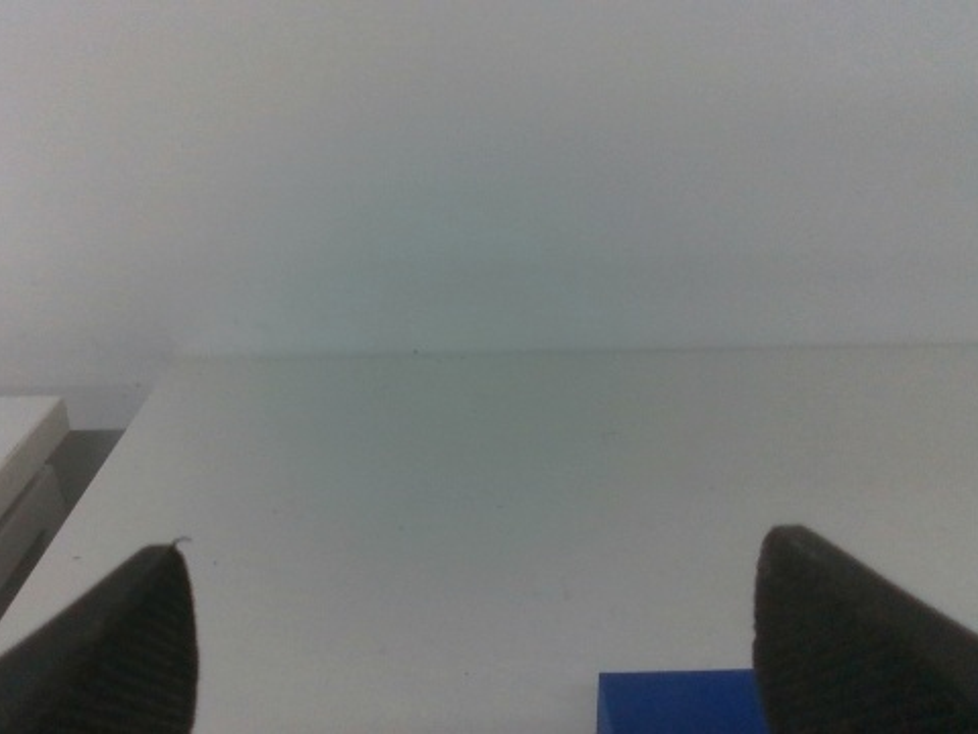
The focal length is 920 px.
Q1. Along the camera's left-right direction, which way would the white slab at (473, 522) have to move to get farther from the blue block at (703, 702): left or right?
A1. Left

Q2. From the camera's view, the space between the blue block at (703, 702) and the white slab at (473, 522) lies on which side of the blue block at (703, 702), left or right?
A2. Left

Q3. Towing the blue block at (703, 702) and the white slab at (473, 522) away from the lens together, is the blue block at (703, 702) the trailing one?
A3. Yes

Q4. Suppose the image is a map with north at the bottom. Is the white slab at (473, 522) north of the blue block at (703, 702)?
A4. No

